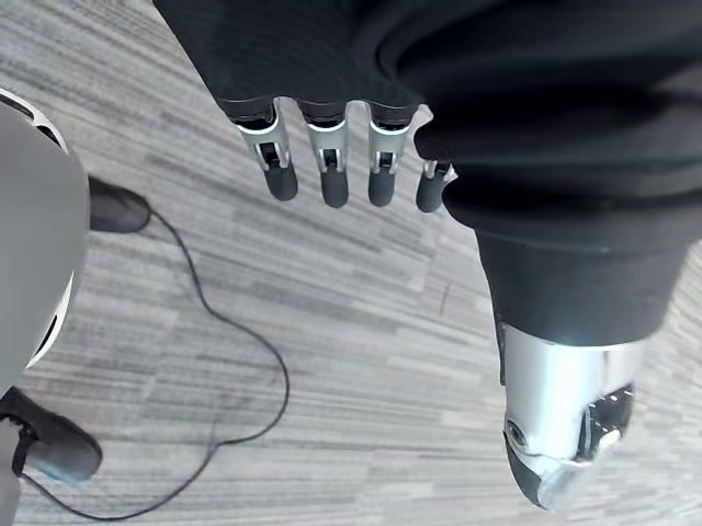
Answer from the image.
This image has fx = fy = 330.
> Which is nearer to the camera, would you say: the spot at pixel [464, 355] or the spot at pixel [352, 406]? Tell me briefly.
That would be the spot at pixel [352, 406].
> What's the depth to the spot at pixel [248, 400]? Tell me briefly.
Somewhere near 569 millimetres.
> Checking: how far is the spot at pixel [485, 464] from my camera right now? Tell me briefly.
I'd say 902 millimetres.
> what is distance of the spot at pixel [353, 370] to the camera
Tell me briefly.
About 663 millimetres.
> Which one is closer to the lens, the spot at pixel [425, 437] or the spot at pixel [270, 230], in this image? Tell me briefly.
The spot at pixel [270, 230] is closest.
